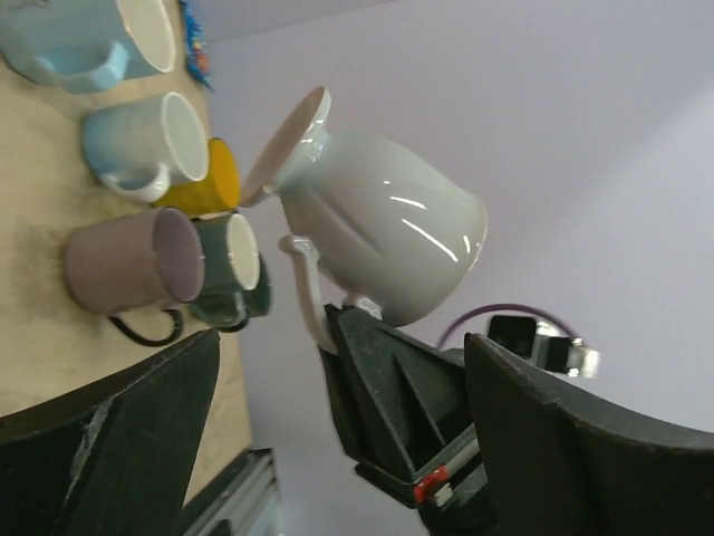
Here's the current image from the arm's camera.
[request] Left or right of the gripper: the light blue mug near <83, 45>?
(A) left
(B) right
[reply] (A)
[request] Do you know how far the fingertips are from the dark handle near <176, 328>?
(A) 29.0 centimeters
(B) 13.3 centimeters
(C) 2.8 centimeters
(D) 6.1 centimeters
[reply] (A)
[request] How deep is the light blue mug near <83, 45> relative to the fingertips, in the gripper's pointing direction?
(A) 16.0 centimeters
(B) 25.9 centimeters
[reply] (B)
